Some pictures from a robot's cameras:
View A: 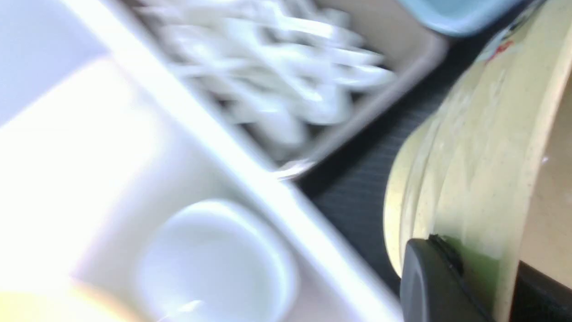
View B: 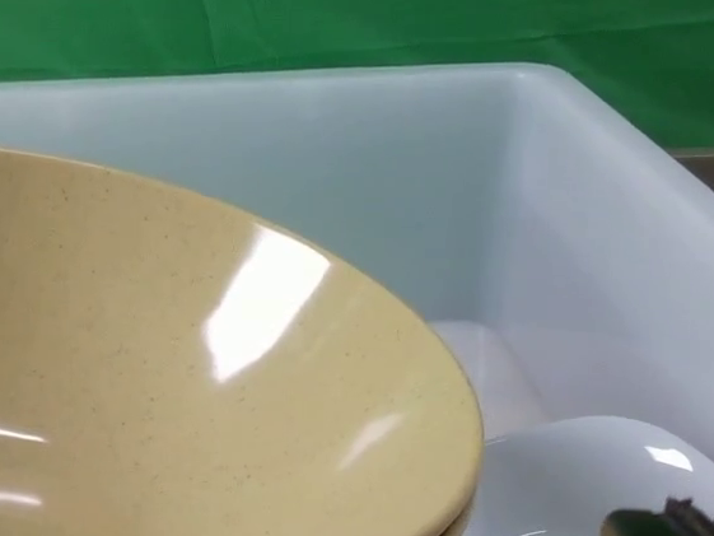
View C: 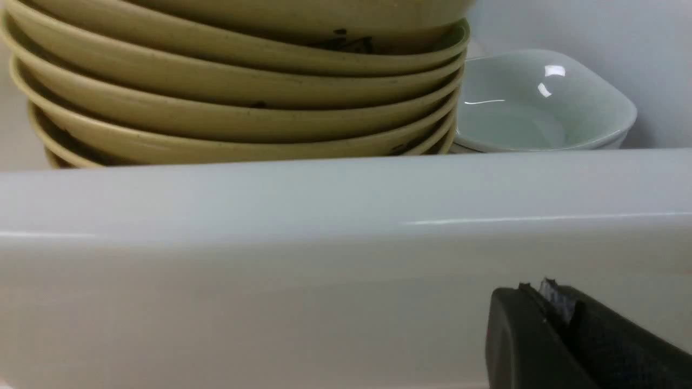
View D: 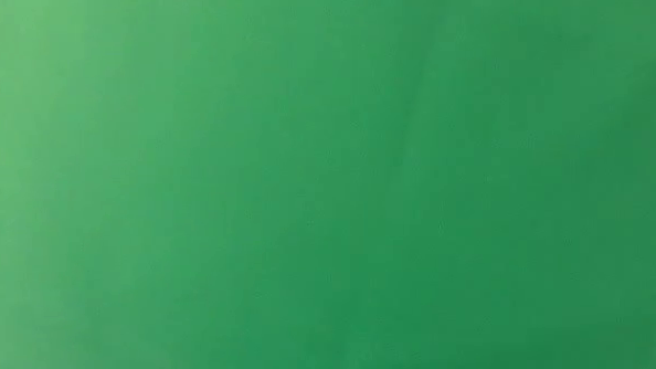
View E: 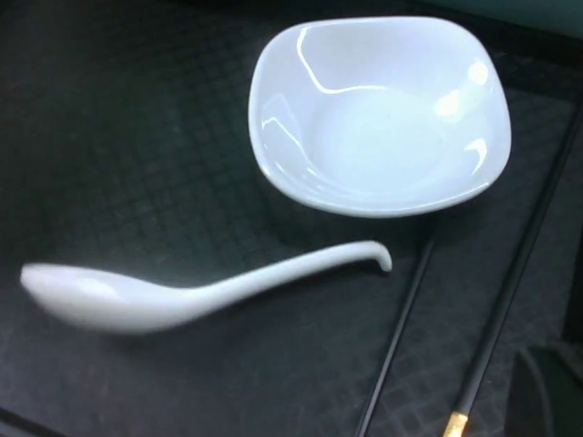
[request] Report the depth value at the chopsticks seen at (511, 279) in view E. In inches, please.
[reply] Approximately 11.9 inches.
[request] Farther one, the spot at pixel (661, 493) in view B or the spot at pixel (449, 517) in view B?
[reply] The spot at pixel (661, 493) in view B.
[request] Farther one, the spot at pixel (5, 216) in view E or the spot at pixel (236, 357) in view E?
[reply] The spot at pixel (5, 216) in view E.
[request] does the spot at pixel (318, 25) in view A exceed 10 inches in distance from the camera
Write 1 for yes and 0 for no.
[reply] 1
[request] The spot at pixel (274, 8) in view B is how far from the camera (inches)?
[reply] Approximately 27.1 inches.
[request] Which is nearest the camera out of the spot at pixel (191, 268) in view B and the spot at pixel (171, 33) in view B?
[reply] The spot at pixel (191, 268) in view B.
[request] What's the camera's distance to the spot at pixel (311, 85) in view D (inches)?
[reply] Approximately 17.7 inches.
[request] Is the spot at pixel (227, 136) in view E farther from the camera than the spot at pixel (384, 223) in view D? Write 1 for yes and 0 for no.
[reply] 0
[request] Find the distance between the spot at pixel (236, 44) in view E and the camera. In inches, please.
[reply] Approximately 15.4 inches.
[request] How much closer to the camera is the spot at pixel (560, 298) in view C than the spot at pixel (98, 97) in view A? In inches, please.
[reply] 14.0 inches.
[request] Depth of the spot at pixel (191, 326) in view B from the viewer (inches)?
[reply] Approximately 14.6 inches.
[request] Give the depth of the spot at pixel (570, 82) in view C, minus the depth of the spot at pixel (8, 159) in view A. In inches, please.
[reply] -3.9 inches.
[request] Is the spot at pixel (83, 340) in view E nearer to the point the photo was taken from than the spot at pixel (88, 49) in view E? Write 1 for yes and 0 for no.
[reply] 1
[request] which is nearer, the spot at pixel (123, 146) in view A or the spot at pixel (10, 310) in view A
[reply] The spot at pixel (10, 310) in view A.
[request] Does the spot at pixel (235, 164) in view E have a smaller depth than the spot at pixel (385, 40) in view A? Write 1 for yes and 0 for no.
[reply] 1
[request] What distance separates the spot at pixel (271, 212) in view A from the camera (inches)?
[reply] Approximately 14.5 inches.
